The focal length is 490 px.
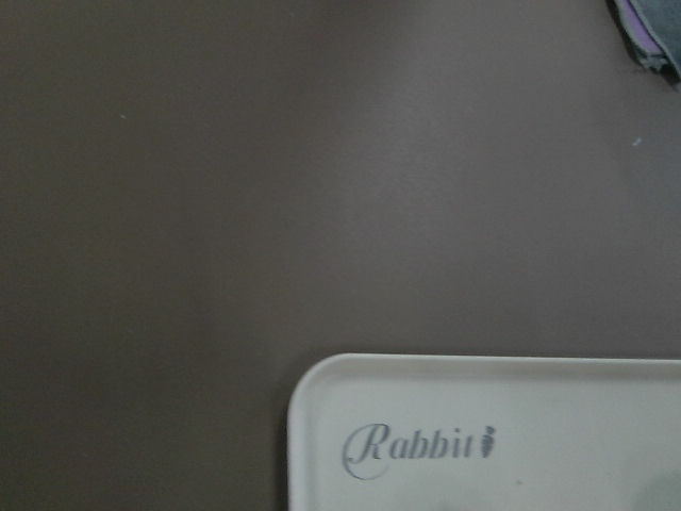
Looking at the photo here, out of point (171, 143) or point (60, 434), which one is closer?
point (60, 434)

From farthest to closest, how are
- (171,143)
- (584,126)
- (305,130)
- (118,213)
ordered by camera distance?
(584,126)
(305,130)
(171,143)
(118,213)

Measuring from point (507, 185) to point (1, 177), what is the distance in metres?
0.312

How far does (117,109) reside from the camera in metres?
0.305

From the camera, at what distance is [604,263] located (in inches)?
13.21

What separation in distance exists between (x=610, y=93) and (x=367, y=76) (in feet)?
0.653

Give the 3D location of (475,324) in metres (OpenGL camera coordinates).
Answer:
(0.082, -0.040, -0.302)

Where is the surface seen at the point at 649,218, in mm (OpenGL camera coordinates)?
(223, 29, -356)

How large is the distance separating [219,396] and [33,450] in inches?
3.52

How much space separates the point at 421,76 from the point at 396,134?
0.186 feet

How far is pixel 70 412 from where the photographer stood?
0.245m

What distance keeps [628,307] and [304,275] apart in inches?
8.50

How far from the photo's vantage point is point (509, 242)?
327 mm

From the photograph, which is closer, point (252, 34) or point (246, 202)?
point (246, 202)

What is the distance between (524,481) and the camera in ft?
0.898

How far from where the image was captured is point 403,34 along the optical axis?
14.61 inches

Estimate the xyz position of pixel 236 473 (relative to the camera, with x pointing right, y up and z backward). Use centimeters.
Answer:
(-5.2, -10.8, -24.9)

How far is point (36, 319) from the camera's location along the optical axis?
0.839 feet

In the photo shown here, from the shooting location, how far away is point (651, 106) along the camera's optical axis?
39.6 centimetres

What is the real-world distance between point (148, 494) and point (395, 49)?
1.065ft

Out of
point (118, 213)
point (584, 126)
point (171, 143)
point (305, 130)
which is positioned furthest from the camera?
point (584, 126)

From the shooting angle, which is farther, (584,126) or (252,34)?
(584,126)

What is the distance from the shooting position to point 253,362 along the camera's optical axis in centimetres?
26.9
